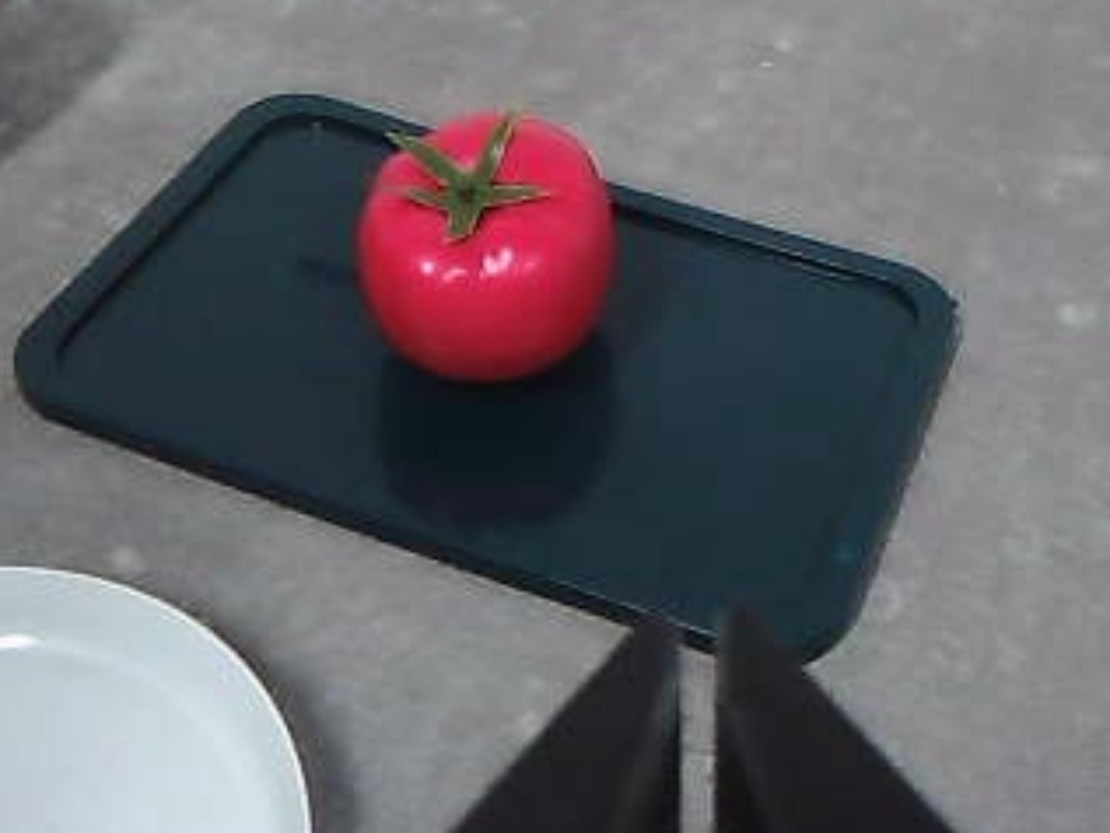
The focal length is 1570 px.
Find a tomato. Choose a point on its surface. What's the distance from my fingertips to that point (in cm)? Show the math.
Where the fingertips would meet: at (702, 664), depth ~ 12.3 cm
Tomato: at (488, 246), depth ~ 45.3 cm
Ahead = object depth - fingertip depth = 45.3 - 12.3 = 33.0 cm
Right of the fingertips ~ -5.9 cm
Down from the fingertips ~ -4.1 cm
Straight-line distance = sqrt(ahead**2 + right**2 + down**2) = sqrt(33.0**2 + (-5.9)**2 + (-4.1)**2) = 33.8 cm
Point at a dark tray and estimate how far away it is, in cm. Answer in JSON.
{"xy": [733, 432], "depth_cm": 48.3}
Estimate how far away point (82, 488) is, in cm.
46.2
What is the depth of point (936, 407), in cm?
50.0
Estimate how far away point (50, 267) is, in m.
0.53
